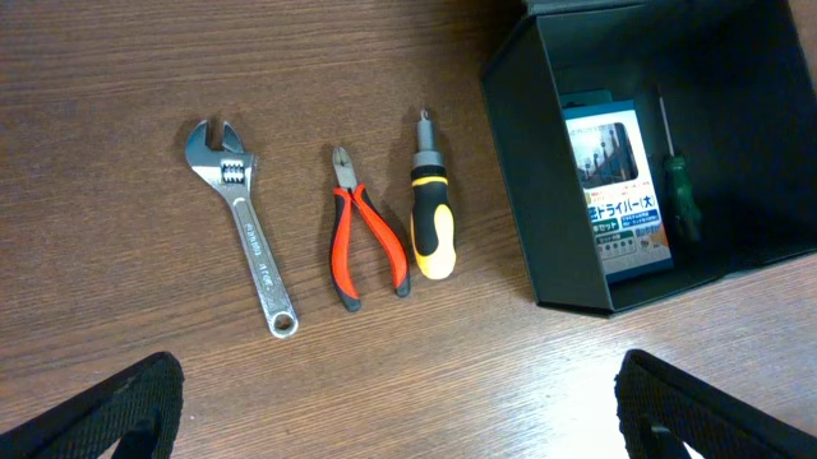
### gripper pushed 0.3 m where it points... still short of the silver wrench near (225, 166)? Write 1 for yes and 0 for no.
0

### Is the silver wrench near (225, 166) on the left or right of the gripper as seen in the photo?
Left.

### In this wrist-cam shot, is the yellow screwdriver near (432, 217) right of the fingers? Write 1 for yes and 0 for no.
1

### Tell me the along-axis distance from the gripper's tips to the yellow screwdriver near (432, 217).
0.177 m.

